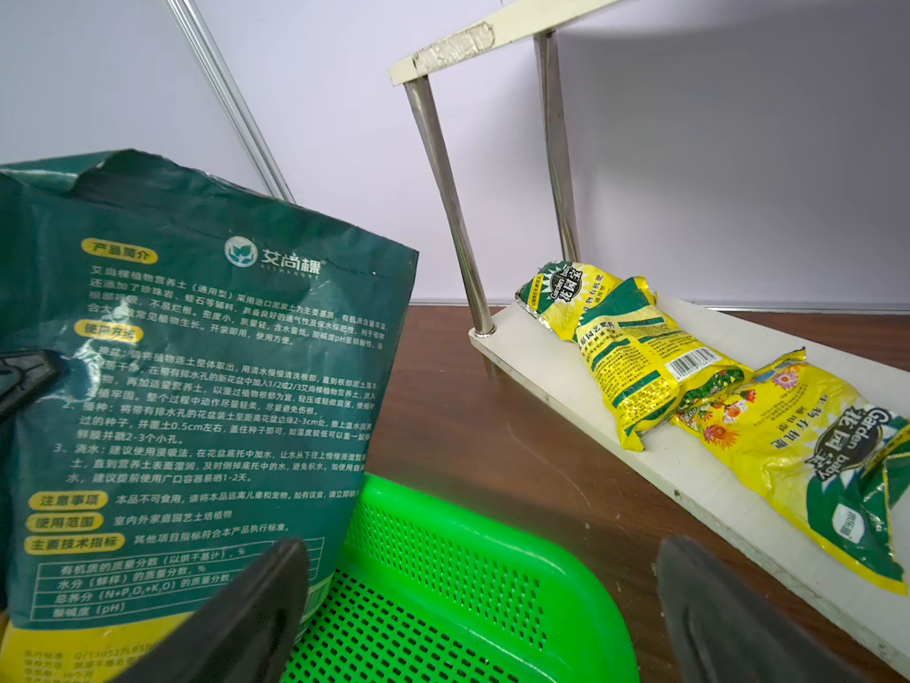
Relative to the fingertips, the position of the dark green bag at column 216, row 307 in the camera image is higher.
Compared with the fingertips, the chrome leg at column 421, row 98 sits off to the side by 3.8 cm left.
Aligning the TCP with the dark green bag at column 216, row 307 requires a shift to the left.
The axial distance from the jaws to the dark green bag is 16.9 cm.
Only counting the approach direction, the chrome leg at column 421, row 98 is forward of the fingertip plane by 34.4 cm.
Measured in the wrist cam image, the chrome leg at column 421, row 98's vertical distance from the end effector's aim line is 11.9 cm up.
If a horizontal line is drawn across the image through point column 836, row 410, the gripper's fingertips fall below it.
